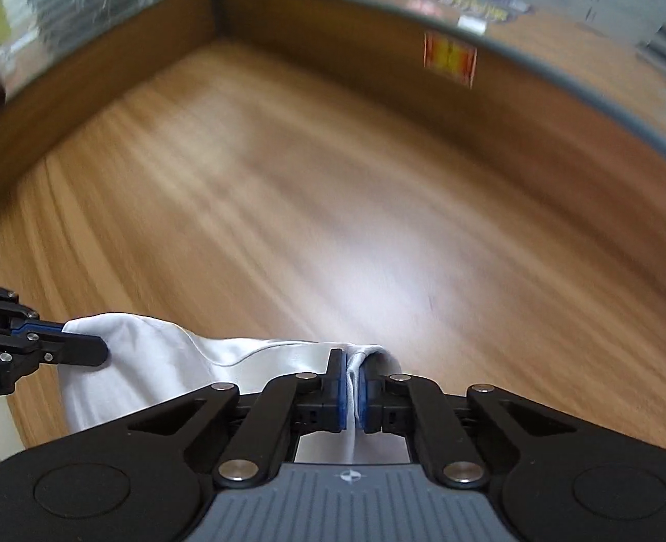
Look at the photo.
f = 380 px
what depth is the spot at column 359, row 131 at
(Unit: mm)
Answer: 467
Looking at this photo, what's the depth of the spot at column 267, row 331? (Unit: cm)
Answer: 34.9
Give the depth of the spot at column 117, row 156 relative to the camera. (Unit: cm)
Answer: 50.3
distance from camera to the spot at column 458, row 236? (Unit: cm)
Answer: 37.7
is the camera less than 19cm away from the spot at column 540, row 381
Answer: no
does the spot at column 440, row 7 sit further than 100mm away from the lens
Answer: yes
